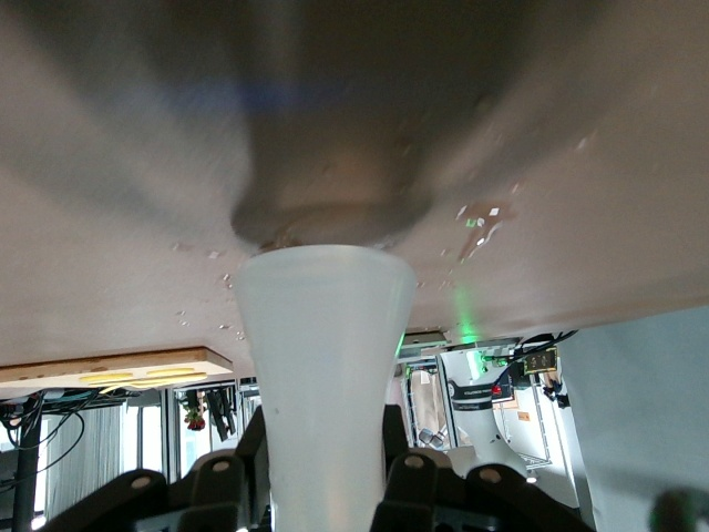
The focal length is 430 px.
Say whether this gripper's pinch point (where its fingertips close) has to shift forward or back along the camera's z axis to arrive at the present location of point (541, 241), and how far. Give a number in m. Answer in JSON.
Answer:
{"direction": "forward", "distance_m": 0.056}

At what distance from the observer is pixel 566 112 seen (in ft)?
0.342

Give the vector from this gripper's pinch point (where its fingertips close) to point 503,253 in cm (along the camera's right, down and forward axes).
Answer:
(9.1, -6.8, 7.0)

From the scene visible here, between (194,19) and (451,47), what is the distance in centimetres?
4.4

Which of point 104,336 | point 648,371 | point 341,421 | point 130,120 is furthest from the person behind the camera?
point 648,371

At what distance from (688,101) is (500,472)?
10.4cm

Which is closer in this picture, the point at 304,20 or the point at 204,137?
the point at 304,20

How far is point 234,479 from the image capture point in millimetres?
110

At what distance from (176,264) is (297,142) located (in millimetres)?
107

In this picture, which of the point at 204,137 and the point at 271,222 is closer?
the point at 204,137

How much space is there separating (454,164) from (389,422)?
85 millimetres

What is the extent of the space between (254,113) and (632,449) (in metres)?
2.101

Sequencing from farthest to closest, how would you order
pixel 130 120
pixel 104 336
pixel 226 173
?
pixel 104 336, pixel 226 173, pixel 130 120

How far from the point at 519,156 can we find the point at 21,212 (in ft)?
0.470

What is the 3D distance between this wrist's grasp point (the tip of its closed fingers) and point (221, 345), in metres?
0.371

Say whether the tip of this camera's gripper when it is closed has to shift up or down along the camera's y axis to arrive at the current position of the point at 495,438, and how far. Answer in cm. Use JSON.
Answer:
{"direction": "down", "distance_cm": 41.4}

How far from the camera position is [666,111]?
0.358 feet

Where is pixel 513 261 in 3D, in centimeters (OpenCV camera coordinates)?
(9.3, -0.4, 25.5)

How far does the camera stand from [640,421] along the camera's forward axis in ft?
5.390

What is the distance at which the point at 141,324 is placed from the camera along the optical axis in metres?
0.313

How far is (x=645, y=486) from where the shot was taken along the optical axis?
1.647m

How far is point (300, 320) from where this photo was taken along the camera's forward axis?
0.449 feet

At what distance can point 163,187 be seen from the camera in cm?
11.7

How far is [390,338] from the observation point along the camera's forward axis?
14.8 centimetres

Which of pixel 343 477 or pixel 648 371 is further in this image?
pixel 648 371

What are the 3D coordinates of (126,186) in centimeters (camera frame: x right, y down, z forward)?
(-6.1, -2.2, 11.4)

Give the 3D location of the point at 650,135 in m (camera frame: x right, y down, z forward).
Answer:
(0.084, -0.038, 0.121)
